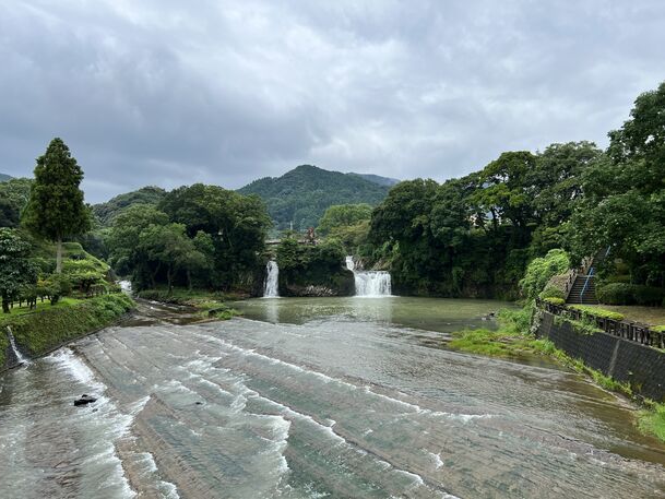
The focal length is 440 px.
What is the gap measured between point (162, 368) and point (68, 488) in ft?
31.0

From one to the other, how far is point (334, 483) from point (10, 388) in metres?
13.3

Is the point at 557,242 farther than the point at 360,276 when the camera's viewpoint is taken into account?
No

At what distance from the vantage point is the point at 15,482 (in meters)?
8.83

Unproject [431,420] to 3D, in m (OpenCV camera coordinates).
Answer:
(2.51, 4.33, 11.15)

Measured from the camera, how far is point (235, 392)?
1428 centimetres

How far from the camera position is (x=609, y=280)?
22755 millimetres

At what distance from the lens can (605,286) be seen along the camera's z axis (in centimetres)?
2121

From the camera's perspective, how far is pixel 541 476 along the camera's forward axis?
27.0 feet

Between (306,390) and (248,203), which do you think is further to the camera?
(248,203)

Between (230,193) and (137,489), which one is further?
(230,193)

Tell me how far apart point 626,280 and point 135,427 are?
75.8ft

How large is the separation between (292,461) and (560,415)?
7.07 m

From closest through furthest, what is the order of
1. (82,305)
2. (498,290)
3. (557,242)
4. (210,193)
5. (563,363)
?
(563,363)
(82,305)
(557,242)
(498,290)
(210,193)

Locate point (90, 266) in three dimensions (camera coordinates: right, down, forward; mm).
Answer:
(-20620, 1490, 37501)

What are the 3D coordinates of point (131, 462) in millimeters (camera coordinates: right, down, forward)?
(-4305, 4561, 9446)

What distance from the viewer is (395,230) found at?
55137 millimetres

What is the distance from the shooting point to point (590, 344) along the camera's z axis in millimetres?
15482

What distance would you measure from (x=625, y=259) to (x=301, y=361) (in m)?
15.3

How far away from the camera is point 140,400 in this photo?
13.7 m

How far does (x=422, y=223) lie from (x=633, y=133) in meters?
32.9

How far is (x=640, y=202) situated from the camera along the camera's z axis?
51.8 ft

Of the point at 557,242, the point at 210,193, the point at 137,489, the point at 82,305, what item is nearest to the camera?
the point at 137,489
